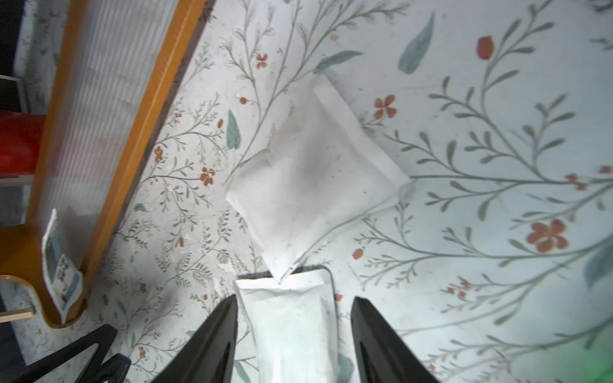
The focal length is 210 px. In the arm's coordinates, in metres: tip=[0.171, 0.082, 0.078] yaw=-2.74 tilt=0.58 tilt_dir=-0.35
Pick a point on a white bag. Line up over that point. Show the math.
White bag: pixel (290, 311)
Where the gripper would land: (340, 253)
Error right in the image ≈ -0.040 m
Error up in the image ≈ -0.053 m
Image right, in the arm's axes = (cos(yaw), sin(yaw)) = (cos(-2.74), sin(-2.74)) = (-0.920, -0.391)
Image up, in the arm's axes = (-sin(yaw), cos(yaw)) = (0.391, -0.920)
Move = error right × image right + error up × image up = -0.040 × (-0.920, -0.391) + (-0.053) × (0.391, -0.920) = (0.016, 0.064) m
Goal = tip + move = (0.171, 0.082) + (0.016, 0.064) = (0.187, 0.146) m
Length of the move = √(0.016² + 0.064²) = 0.066 m
Already lined up (within 0.02 m)? 0.066 ≥ 0.02, so no
